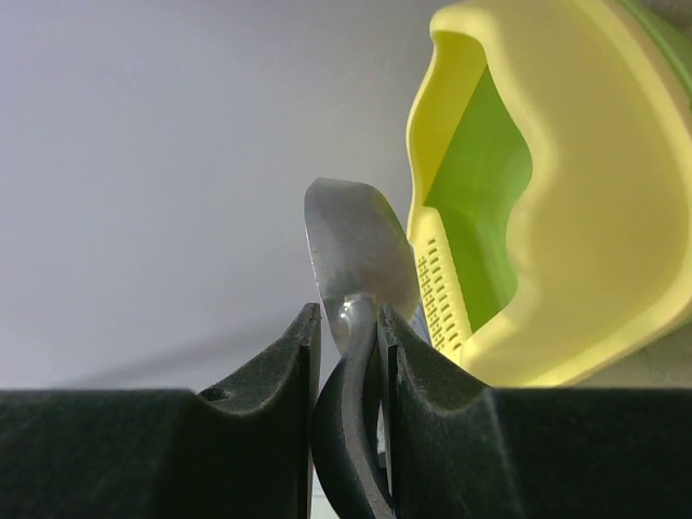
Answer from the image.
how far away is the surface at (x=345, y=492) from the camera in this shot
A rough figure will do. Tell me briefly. Roughly 8 centimetres.
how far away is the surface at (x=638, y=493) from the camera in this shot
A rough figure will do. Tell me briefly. Roughly 3 centimetres.
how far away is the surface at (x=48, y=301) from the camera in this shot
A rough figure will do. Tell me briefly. Roughly 63 centimetres.
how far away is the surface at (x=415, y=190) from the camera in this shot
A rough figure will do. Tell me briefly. Roughly 49 centimetres.
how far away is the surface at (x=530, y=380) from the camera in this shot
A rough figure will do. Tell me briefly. Roughly 32 centimetres.
